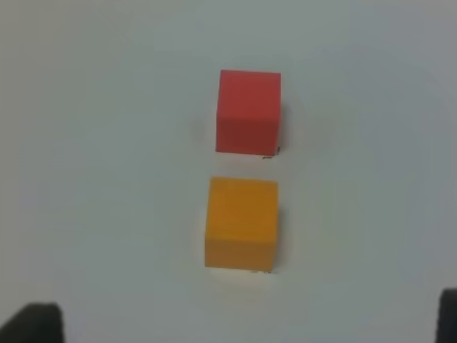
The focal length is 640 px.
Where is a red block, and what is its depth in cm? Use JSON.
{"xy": [249, 111], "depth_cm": 41.0}
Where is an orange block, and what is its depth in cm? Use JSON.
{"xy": [243, 224], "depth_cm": 36.5}
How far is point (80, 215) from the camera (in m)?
0.411
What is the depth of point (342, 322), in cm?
37.6
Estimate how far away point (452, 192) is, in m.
0.429
